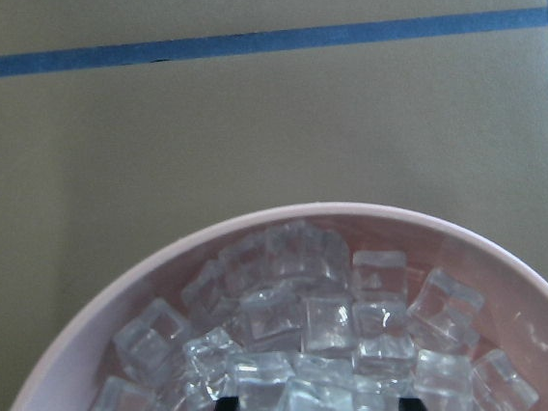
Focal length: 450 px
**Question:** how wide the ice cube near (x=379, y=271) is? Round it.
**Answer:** ~2 centimeters.

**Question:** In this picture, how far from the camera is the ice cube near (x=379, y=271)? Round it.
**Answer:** ~18 centimeters.

